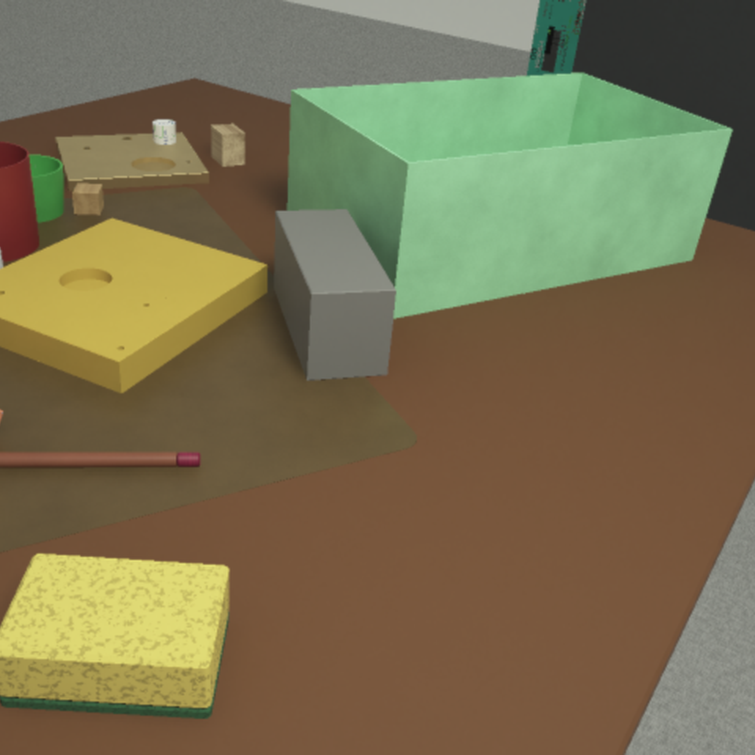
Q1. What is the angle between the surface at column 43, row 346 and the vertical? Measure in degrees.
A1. 0

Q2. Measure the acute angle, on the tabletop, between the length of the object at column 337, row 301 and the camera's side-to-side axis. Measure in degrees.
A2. 75

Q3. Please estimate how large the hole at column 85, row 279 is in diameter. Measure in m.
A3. 0.04

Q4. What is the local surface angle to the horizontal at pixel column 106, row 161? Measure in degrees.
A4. 0

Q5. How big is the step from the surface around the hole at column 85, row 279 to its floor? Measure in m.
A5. 0.01

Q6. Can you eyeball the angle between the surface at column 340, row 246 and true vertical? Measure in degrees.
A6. 90

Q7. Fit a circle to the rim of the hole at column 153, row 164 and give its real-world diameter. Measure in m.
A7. 0.04

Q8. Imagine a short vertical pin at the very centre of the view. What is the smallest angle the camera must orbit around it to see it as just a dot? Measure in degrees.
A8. 58

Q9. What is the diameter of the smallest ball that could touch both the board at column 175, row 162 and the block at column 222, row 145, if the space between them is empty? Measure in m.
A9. 0.02

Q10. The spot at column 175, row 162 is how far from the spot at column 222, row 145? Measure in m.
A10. 0.05

